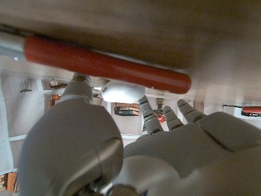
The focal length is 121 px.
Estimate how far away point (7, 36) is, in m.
0.052
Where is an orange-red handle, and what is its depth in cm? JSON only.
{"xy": [104, 65], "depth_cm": 5.9}
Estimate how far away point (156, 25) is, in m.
0.036
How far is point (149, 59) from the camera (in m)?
0.068
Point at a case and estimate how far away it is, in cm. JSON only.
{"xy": [122, 92], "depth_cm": 14.0}
